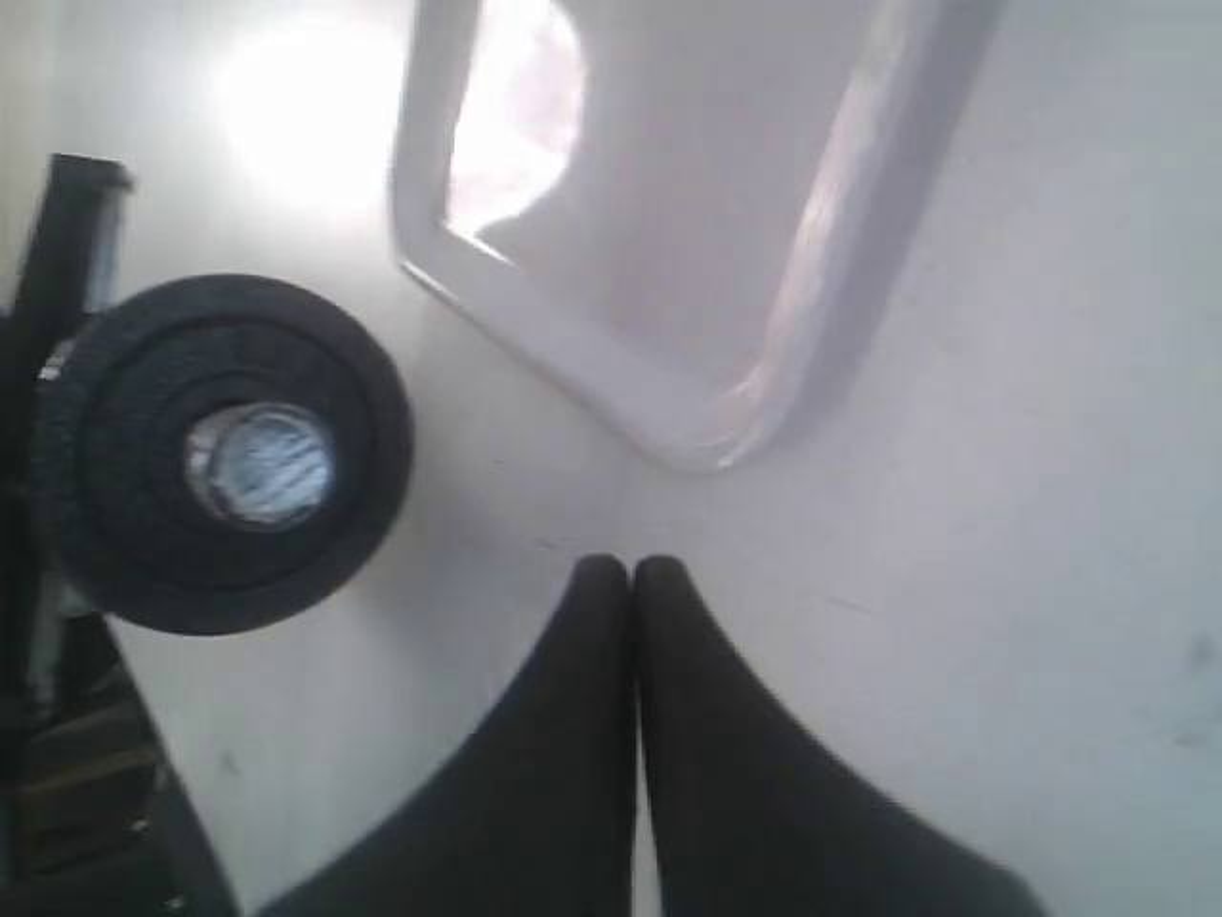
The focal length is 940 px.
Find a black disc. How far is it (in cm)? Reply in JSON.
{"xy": [184, 362], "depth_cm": 22.2}
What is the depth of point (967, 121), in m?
0.17
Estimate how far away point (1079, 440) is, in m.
0.15
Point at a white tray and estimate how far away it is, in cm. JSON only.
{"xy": [634, 180], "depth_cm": 23.2}
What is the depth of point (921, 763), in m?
0.17
